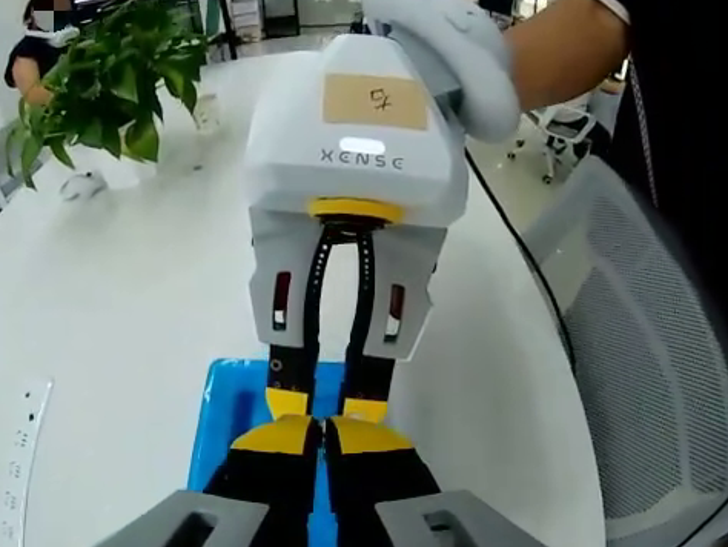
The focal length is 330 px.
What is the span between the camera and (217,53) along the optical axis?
1.409 meters

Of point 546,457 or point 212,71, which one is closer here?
point 546,457

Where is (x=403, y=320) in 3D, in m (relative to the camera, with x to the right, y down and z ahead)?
(0.019, 0.022, 0.152)

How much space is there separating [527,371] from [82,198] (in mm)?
786

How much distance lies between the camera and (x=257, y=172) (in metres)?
0.076

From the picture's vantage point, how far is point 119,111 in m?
0.334

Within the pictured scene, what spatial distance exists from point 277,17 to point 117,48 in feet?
19.586

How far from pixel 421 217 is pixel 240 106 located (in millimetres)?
838

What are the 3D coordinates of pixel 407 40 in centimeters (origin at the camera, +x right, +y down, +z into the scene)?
(1.5, -6.8, 7.7)

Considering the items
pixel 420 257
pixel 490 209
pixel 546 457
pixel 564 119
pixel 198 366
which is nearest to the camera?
pixel 420 257

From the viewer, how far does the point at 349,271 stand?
1.182 feet

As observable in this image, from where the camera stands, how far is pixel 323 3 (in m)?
4.253

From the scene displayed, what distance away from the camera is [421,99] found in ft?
0.238

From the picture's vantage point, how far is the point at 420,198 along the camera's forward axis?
0.260 ft

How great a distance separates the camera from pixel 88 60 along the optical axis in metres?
0.274

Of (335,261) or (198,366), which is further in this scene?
(335,261)

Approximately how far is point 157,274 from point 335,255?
8.81 inches
